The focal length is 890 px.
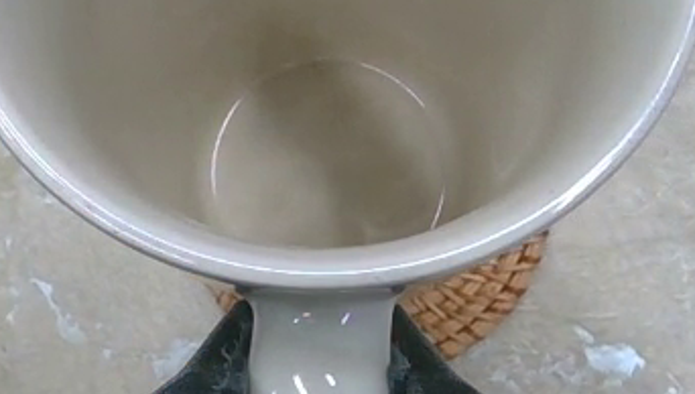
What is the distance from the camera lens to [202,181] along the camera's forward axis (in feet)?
0.683

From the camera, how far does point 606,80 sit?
0.389ft

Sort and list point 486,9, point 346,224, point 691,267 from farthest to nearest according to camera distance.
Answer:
1. point 691,267
2. point 346,224
3. point 486,9

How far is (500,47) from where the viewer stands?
16.1cm

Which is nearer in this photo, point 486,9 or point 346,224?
point 486,9

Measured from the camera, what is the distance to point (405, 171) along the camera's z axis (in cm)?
22.0

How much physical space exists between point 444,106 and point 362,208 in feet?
0.111

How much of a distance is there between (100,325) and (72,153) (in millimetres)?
169

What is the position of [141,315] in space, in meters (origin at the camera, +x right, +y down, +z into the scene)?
(-0.062, 0.036, 0.262)

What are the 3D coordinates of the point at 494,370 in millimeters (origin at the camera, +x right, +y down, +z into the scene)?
(42, 50, 252)

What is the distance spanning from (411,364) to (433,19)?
0.089 m

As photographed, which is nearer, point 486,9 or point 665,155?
point 486,9

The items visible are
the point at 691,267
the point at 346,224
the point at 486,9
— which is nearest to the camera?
the point at 486,9

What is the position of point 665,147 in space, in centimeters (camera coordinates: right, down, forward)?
(9.4, -1.5, 26.5)

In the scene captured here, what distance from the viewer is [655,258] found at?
257mm

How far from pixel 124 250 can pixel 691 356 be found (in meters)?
0.169

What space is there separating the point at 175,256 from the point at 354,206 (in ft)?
0.420

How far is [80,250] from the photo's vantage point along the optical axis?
26.8cm

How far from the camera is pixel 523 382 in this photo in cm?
25.1

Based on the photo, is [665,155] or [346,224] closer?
[346,224]

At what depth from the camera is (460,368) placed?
0.253 meters

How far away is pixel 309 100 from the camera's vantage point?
8.85 inches
